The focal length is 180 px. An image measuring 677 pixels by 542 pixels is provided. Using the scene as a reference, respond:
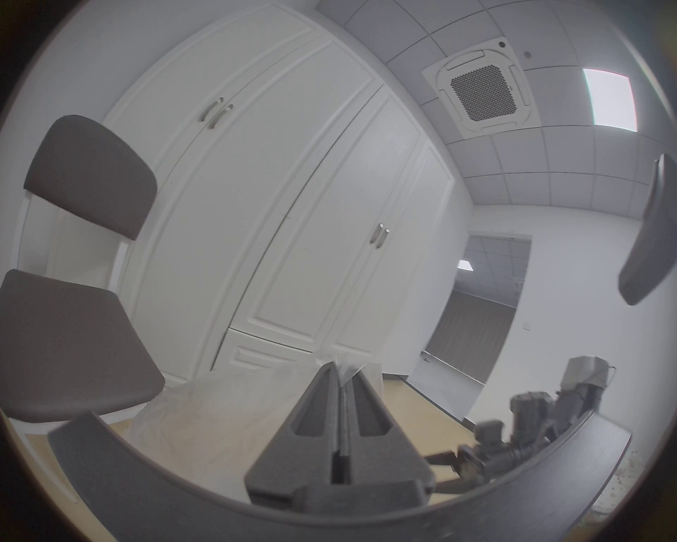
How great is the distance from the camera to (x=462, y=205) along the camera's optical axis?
2.188 meters

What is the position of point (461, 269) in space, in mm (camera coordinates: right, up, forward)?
(3571, 64, 4672)

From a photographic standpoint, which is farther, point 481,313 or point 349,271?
point 481,313

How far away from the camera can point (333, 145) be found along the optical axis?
62.5 centimetres

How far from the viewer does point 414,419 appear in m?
1.296

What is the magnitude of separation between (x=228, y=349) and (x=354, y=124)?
3.352ft

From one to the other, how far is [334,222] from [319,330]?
452mm

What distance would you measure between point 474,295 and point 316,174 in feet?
24.301

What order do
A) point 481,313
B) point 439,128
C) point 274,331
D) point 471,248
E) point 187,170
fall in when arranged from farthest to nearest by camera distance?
point 481,313, point 471,248, point 439,128, point 274,331, point 187,170

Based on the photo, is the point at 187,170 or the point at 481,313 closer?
the point at 187,170

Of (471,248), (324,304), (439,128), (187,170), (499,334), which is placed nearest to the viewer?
(187,170)

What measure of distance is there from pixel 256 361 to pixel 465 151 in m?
2.839

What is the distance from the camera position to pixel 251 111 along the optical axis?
456 mm

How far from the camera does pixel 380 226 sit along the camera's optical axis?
813 mm

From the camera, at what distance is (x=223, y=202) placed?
1.612 feet

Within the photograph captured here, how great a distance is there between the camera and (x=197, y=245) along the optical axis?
0.477m

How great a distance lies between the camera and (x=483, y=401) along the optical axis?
4.520 feet

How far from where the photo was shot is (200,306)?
51.0 centimetres

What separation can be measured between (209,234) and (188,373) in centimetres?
52.9

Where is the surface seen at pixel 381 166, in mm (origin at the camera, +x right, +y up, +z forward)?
(199, 484, 753)

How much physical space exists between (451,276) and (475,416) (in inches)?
70.64

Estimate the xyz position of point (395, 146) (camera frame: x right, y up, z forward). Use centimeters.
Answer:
(28.5, 61.8, 77.3)

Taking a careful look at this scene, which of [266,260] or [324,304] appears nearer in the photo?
[266,260]
